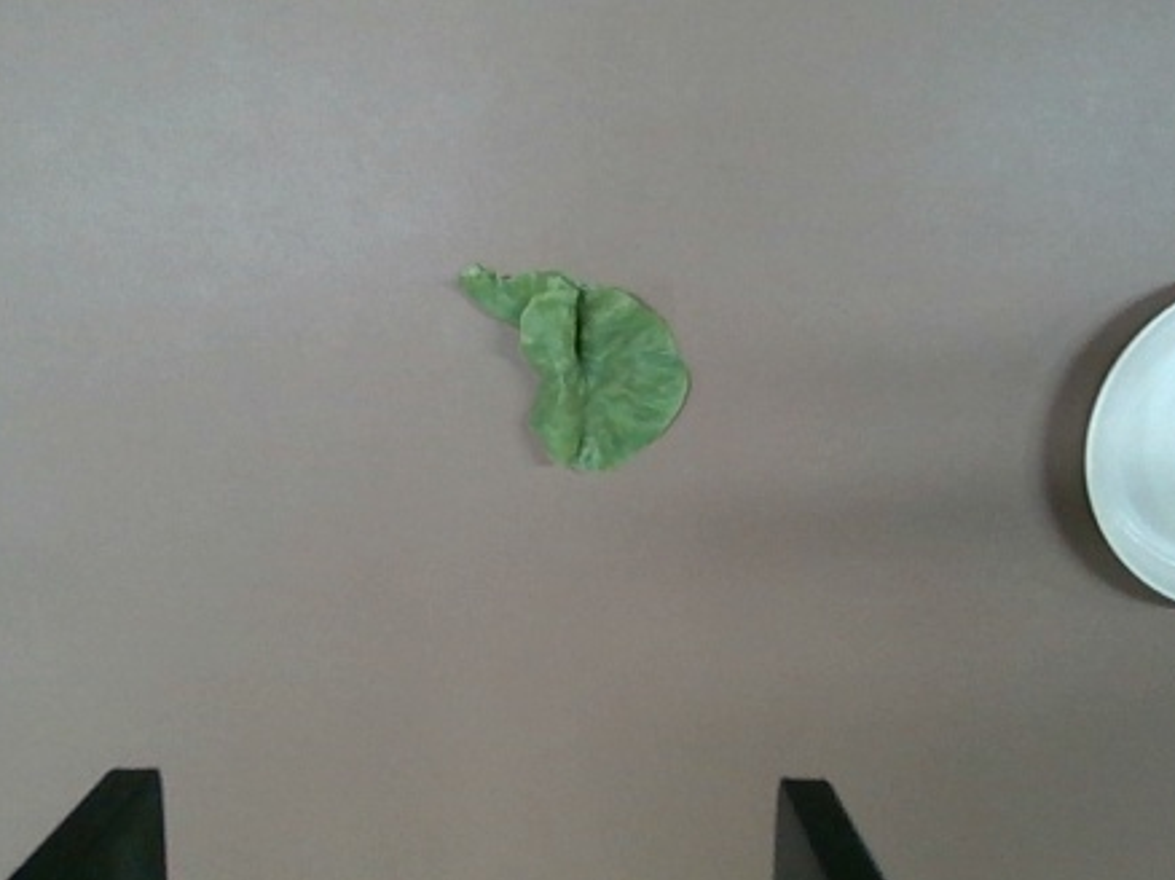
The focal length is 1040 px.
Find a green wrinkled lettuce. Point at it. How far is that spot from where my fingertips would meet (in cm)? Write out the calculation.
Where the fingertips would meet: at (471, 831), depth ≈ 16.4 cm
Green wrinkled lettuce: at (615, 379), depth ≈ 61.3 cm
Ahead = object depth - fingertip depth = 61.3 - 16.4 = 44.9 cm
Right of the fingertips ≈ 5.7 cm
Down from the fingertips ≈ -9.7 cm
Distance = √(ahead² + right² + down²) = √(44.9² + 5.7² + (-9.7)²) = 46.3 cm
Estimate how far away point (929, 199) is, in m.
0.591
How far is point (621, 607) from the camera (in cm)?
64.3
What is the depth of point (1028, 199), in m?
0.588
